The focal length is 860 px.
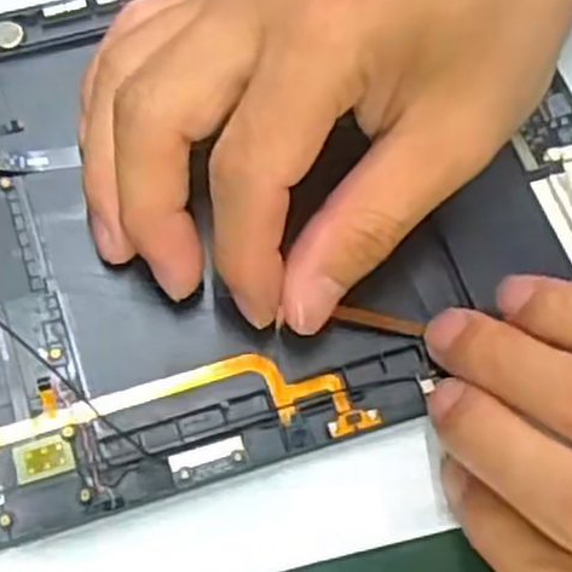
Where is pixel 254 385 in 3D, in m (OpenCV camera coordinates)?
(-0.009, 0.027, 0.235)

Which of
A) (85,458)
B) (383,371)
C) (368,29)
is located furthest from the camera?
(383,371)

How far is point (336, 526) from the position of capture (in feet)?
0.735

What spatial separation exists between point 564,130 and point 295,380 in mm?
118

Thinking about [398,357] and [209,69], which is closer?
[209,69]

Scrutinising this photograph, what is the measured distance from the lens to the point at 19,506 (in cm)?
21.2

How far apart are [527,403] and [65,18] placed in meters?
0.176

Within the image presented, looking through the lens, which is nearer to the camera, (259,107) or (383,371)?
(259,107)

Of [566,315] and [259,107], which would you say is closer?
[259,107]

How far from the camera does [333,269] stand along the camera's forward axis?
0.730 ft

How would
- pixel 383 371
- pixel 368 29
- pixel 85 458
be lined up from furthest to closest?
pixel 383 371
pixel 85 458
pixel 368 29

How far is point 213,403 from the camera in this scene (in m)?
0.231

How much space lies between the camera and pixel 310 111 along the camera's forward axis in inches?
7.90

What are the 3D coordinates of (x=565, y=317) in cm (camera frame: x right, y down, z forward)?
(6.8, 0.8, 22.1)

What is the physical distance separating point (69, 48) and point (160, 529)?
0.482 feet

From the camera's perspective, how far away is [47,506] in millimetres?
213

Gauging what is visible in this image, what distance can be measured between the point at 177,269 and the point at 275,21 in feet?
0.220

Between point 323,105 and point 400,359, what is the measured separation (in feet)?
0.257

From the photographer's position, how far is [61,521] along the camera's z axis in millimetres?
212

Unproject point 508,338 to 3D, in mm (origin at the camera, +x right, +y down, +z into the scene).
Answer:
(55, 13, 224)

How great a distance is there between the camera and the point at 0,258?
0.771 feet

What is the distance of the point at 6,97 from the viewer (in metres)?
0.253

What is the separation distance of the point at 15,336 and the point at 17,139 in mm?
61
